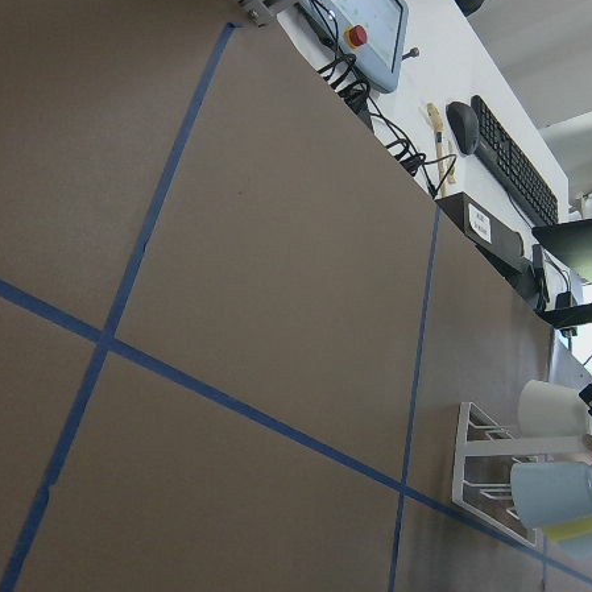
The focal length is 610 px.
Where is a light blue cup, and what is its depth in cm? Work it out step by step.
Pixel: (553, 493)
Endpoints: (554, 461), (557, 523)
Apparent span = sqrt((557 - 554)**2 + (523 - 461)**2) = 62 px
True span ~ 6.9 cm
Distance from the camera = focal length * true span / apparent span = 610 * 6.9 / 62 = 67.9 cm
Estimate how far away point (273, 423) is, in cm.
54.9
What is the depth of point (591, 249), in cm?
110.3
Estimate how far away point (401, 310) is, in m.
0.753
